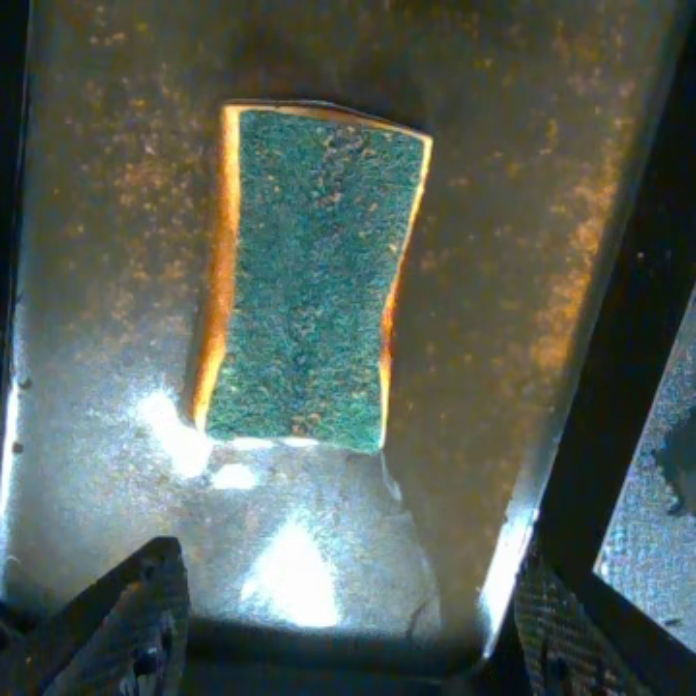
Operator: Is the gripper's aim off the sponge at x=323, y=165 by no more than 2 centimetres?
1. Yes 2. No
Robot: 2
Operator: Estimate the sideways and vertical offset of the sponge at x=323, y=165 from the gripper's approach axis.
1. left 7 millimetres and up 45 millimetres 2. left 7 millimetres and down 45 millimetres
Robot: 1
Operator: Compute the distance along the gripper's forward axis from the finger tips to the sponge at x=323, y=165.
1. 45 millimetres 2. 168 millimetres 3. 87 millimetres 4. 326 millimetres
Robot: 3
